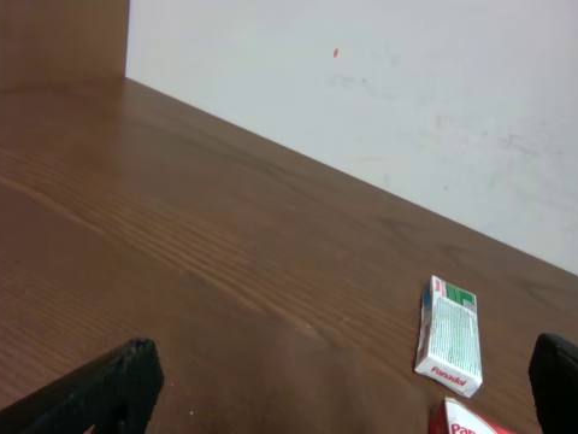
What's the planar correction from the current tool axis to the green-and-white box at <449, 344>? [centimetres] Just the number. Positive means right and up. (9.6, -16.7)
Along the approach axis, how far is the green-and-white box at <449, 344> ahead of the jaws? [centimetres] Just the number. 17.7
